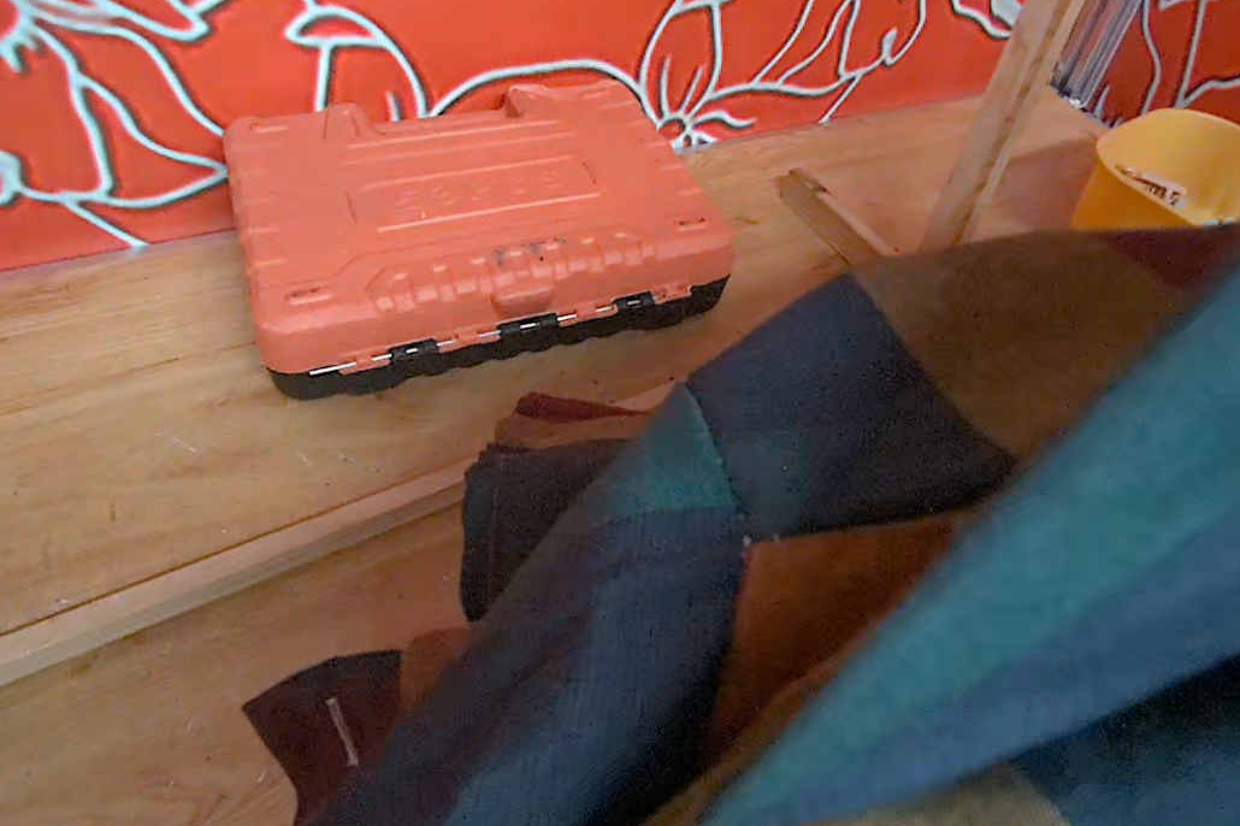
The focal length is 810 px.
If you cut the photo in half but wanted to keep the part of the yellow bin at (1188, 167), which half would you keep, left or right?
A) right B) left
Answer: A
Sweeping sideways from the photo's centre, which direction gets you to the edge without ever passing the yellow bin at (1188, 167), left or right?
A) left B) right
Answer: A
